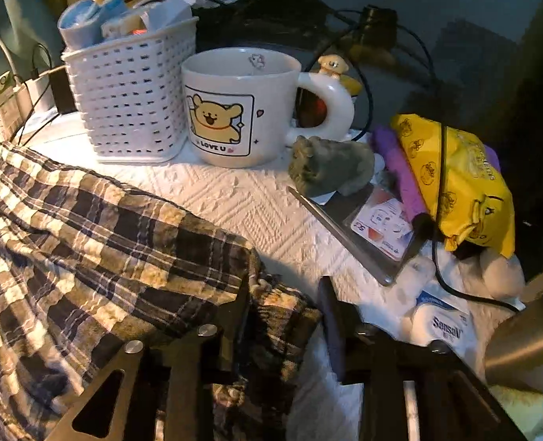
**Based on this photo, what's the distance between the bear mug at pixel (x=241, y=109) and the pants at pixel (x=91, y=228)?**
Approximately 5.0 inches.

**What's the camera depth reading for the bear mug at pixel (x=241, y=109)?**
6.2 inches from the camera.

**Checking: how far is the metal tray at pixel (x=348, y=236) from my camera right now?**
Roughly 6.2 inches from the viewpoint.

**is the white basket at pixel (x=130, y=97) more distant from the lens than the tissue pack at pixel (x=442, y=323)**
yes

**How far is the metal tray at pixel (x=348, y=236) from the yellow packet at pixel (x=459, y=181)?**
3.7 inches or so.

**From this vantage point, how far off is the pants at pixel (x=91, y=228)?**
That's 4.7 inches.

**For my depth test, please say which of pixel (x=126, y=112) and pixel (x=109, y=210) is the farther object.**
Pixel (x=126, y=112), I'd say.

